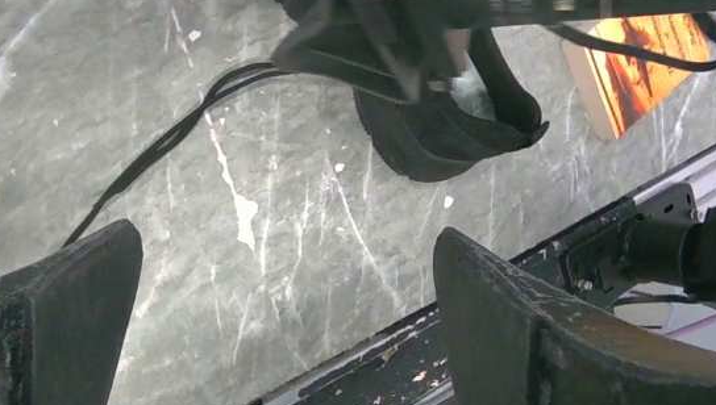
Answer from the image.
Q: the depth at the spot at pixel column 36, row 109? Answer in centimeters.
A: 32.4 cm
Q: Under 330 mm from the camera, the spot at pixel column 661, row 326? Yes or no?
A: No
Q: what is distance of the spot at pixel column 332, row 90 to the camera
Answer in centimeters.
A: 42.3 cm
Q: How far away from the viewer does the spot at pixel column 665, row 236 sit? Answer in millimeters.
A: 550 mm
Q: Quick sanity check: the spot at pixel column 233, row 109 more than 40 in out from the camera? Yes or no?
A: No
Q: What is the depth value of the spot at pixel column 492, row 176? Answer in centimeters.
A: 50.7 cm
